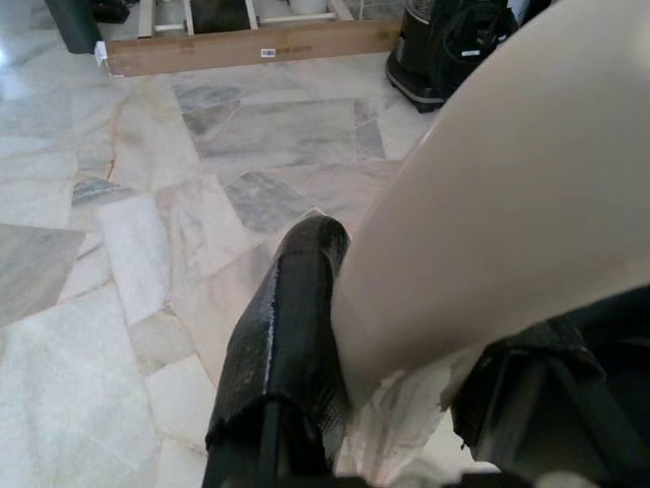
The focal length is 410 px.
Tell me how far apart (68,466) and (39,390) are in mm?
154

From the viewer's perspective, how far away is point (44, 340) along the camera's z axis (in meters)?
0.80

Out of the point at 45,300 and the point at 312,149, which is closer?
the point at 45,300

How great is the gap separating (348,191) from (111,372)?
2.163 ft

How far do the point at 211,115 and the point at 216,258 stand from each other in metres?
0.52

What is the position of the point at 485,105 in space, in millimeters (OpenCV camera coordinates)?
(24, -20, 62)

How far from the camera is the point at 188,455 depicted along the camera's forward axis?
27.29 inches

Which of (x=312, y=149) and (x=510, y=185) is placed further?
(x=312, y=149)

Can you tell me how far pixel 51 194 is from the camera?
3.350ft

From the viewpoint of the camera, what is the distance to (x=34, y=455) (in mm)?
687

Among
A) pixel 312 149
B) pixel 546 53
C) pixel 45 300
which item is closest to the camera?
pixel 546 53

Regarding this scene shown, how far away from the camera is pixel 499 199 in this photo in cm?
6.0

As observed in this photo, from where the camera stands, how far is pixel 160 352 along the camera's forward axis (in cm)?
79.7

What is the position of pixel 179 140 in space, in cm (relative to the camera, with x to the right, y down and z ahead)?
(-41.2, -27.5, 115.8)

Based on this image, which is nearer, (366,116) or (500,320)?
(500,320)

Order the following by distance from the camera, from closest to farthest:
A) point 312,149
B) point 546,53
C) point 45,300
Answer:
point 546,53 → point 45,300 → point 312,149

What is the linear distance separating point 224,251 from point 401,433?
890 mm

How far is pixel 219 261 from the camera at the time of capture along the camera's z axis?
0.92m

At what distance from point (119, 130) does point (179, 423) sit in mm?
845

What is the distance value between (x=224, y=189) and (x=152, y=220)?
188 mm

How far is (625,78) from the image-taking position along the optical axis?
53mm

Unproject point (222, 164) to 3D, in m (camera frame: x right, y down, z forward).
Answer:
(-0.275, -0.200, 1.104)

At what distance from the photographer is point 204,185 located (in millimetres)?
1056
